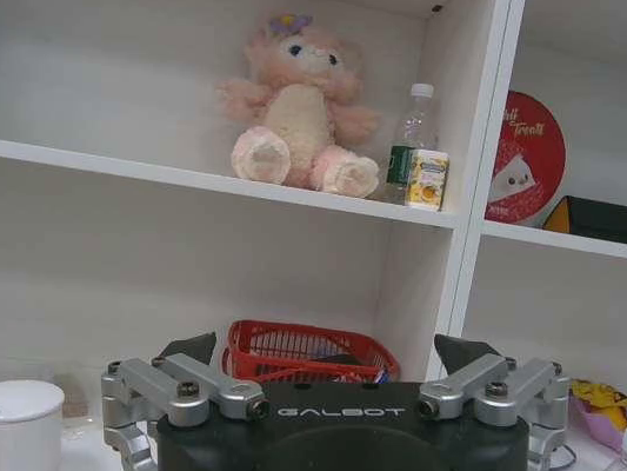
nearer of the pink teddy bear at x=298, y=110 and the mug at x=6, y=446 ... mug
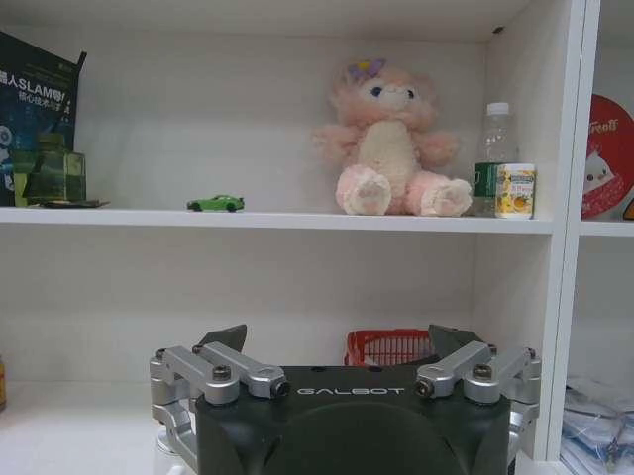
nearer of the pink teddy bear at x=388, y=139 and point x=207, y=73 ... pink teddy bear at x=388, y=139
